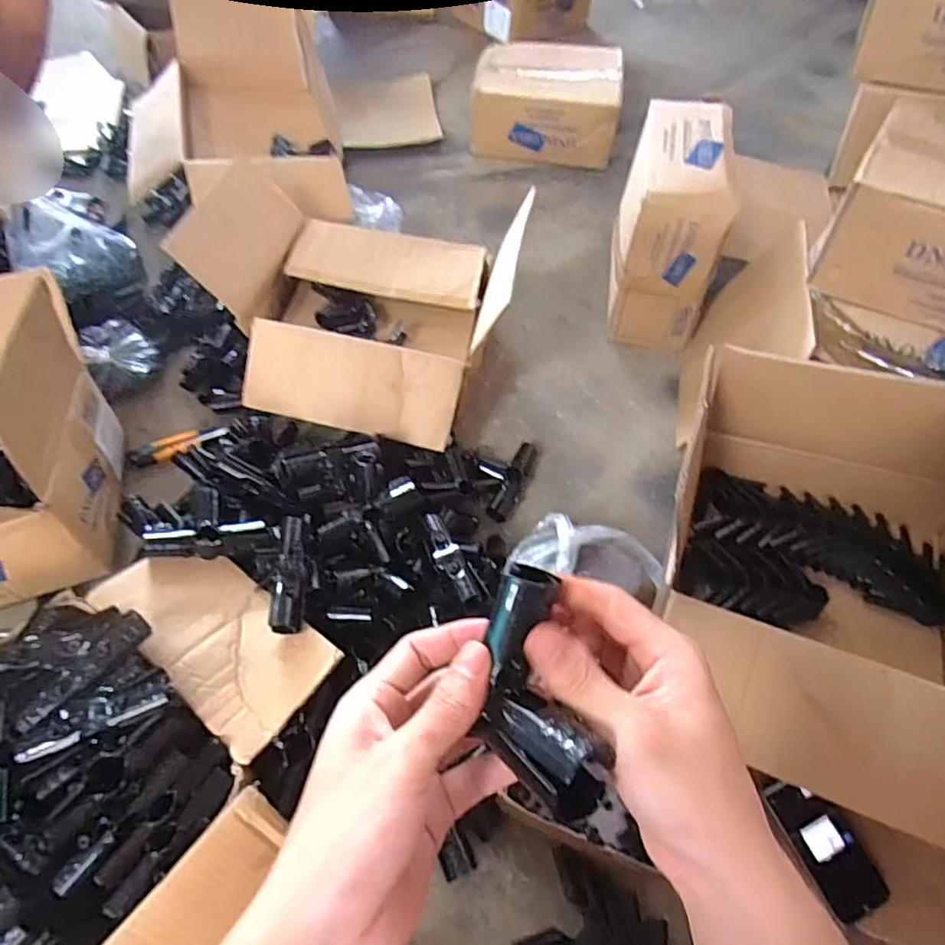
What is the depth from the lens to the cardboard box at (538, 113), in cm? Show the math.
Edges: (470, 106), (621, 106)
Physical size parallel to the image plane ≈ 36.1 cm
Apparent size = 621 - 470 = 151 px
Focal length ≈ 600 px
Depth = focal length * physical size / apparent size = 600 * 36.1 / 151 = 143.4 cm
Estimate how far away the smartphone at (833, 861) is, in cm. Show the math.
Edges: (776, 780), (862, 920)
Physical size parallel to the image plane ≈ 17.8 cm
Apparent size = sqrt((862 - 776)^2 + (920 - 780)^2) = 164 px
Depth = focal length * physical size / apparent size = 600 * 17.8 / 164 = 65.1 cm
